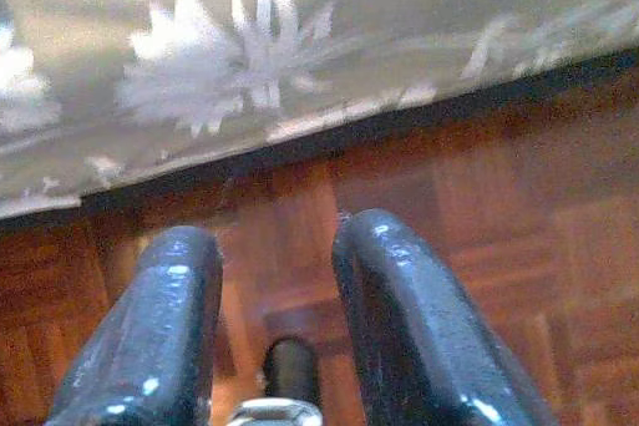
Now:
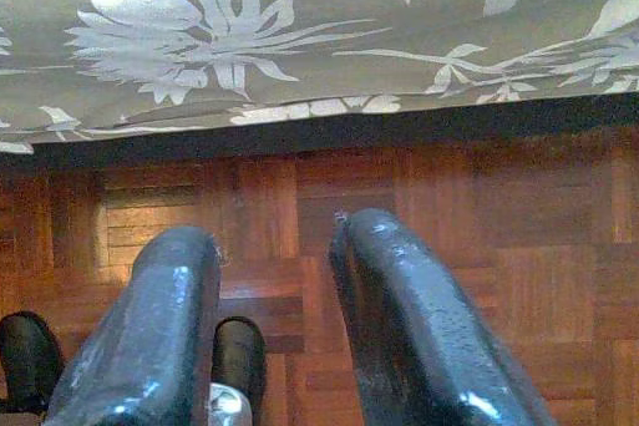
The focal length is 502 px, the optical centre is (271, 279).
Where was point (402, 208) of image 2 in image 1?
[442, 189]
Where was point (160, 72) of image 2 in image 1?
[197, 106]
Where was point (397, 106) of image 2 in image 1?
[433, 92]
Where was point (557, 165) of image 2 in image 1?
[596, 117]
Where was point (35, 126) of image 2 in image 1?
[82, 178]
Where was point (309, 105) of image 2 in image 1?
[344, 107]
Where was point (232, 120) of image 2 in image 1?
[268, 136]
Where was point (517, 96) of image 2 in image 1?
[554, 63]
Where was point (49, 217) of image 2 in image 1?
[97, 260]
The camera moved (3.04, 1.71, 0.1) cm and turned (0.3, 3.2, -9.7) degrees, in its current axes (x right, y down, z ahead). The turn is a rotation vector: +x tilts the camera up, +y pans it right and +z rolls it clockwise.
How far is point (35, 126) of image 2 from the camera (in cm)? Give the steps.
Same point in image 1: (82, 178)
Lens distortion: small
Corrected for the turn = (82, 178) rotated by (-0.3, -3.2, 9.7) degrees = (70, 145)
Disparity in x = 70 - 35 = 35 px
Pixels from centre = 70 - 271 = -201 px
Depth = (focal length * move right - pixels from centre * move ahead) / disparity = (502 * 3.04 - (-201) * 0.1) / 35 = (1526.08 - (-20.1)) / 35 = 1546.18 / 35 = 44.2 cm
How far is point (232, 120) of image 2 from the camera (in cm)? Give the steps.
Same point in image 1: (268, 136)
Lens distortion: small
Corrected for the turn = (268, 136) rotated by (-0.3, -3.2, 9.7) degrees = (264, 138)
Disparity in x = 264 - 232 = 32 px
Pixels from centre = 264 - 271 = -7 px
Depth = (focal length * move right - pixels from centre * move ahead) / disparity = (502 * 3.04 - (-7) * 0.1) / 32 = (1526.08 - (-0.7)) / 32 = 1526.78 / 32 = 47.7 cm
